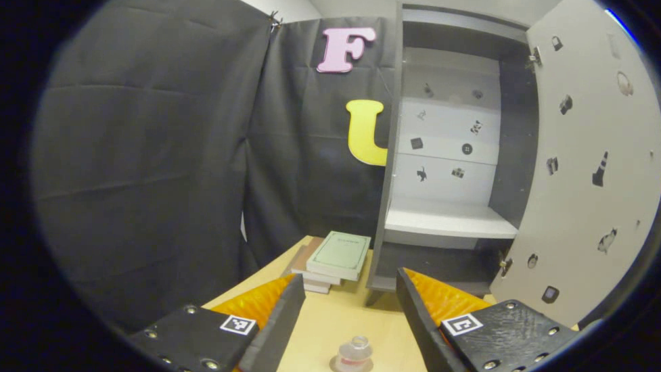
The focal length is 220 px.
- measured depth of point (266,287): 129mm.
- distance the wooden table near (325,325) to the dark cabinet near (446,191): 642mm.
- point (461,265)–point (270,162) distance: 958mm.
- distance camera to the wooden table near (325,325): 515mm.
